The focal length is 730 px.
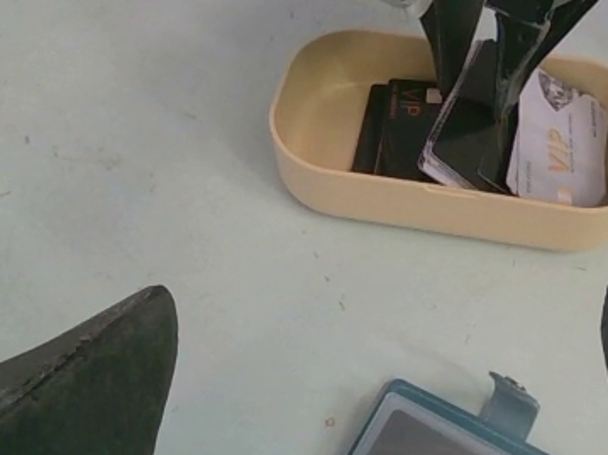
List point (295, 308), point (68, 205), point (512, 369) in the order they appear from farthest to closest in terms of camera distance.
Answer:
point (68, 205) → point (295, 308) → point (512, 369)

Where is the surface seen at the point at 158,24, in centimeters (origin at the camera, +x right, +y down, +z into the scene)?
(-8.9, -12.7, 46.7)

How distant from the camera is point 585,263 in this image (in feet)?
1.152

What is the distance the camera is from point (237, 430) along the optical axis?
31.9cm

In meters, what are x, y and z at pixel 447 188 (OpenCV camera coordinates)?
(0.067, -0.018, 0.330)

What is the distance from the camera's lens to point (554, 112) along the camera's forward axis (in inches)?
14.50

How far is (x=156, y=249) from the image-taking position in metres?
0.374

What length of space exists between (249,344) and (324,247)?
0.062m

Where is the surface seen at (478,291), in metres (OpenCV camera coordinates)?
(0.085, 0.031, 0.347)

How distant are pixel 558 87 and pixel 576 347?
5.60 inches

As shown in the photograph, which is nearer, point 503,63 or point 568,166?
point 503,63

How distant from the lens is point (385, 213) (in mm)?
356

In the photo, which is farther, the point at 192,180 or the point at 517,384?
the point at 192,180

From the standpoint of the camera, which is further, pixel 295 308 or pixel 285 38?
pixel 285 38

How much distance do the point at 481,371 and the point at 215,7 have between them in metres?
0.288

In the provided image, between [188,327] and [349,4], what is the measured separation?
0.789 ft

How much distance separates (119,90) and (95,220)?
3.59 inches

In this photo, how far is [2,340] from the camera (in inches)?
13.84

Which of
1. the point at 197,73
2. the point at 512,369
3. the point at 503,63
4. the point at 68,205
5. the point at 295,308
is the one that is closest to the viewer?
the point at 503,63

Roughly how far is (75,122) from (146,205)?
75 mm

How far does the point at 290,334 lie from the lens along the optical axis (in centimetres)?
34.2

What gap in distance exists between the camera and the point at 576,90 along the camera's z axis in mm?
379

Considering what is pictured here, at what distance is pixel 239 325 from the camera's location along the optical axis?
0.347 m
